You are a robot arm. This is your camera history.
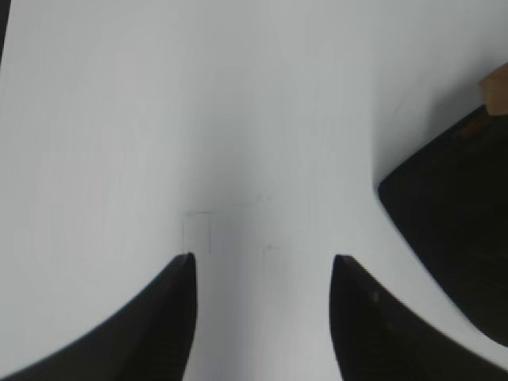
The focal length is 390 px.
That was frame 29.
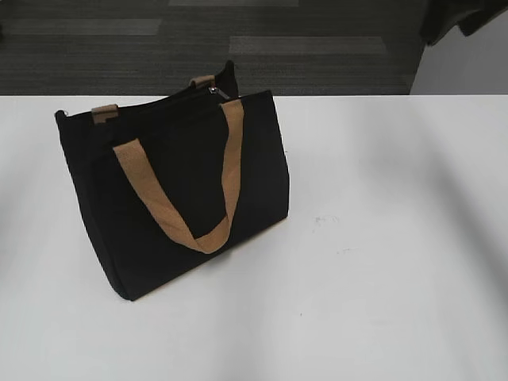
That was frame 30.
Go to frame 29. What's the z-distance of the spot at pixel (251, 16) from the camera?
39.5 centimetres

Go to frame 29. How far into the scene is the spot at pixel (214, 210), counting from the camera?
36.6 centimetres

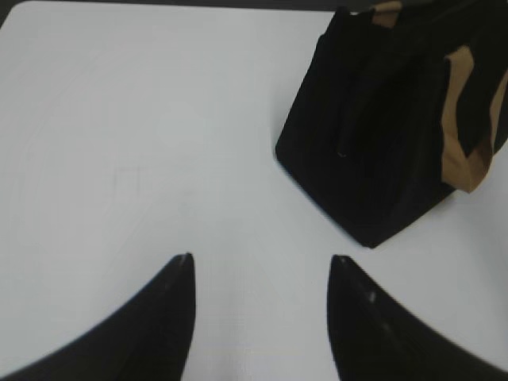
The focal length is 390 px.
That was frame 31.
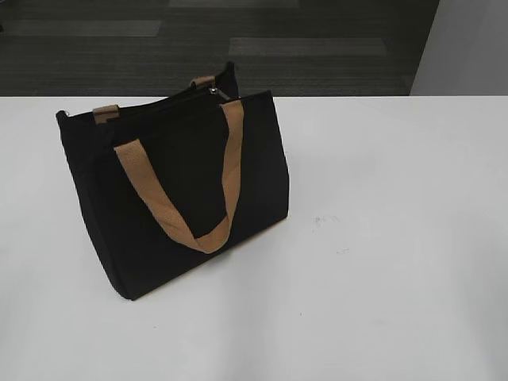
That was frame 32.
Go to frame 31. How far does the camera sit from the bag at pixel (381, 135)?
31.5 centimetres

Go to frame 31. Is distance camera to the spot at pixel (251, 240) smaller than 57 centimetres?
yes

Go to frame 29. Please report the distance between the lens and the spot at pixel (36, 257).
37.8 centimetres

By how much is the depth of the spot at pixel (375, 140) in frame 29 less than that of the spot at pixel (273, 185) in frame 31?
8.2 centimetres

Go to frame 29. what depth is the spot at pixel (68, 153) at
39.3 centimetres

